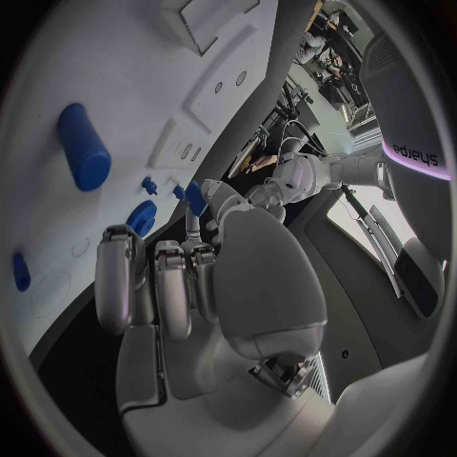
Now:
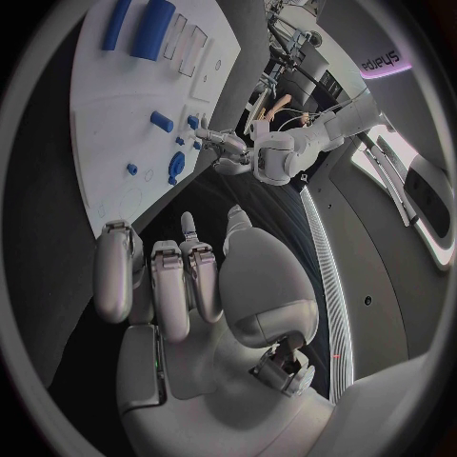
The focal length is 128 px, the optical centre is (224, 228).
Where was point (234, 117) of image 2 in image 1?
[226, 162]
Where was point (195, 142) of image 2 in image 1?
[177, 187]
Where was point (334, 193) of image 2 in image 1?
[309, 248]
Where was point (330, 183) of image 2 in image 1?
[305, 237]
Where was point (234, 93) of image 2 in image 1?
[236, 134]
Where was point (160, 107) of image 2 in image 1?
[99, 95]
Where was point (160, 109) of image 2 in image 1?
[98, 104]
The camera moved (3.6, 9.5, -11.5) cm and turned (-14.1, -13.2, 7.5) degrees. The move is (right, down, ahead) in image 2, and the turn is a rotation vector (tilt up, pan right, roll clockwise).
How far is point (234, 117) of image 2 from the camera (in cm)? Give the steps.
In image 1: (226, 162)
Lens distortion: too large to triangulate
Depth by eye ≈ 56.5 cm
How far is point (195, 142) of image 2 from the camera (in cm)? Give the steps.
In image 1: (177, 187)
Lens distortion: too large to triangulate
Depth by eye ≈ 34.1 cm
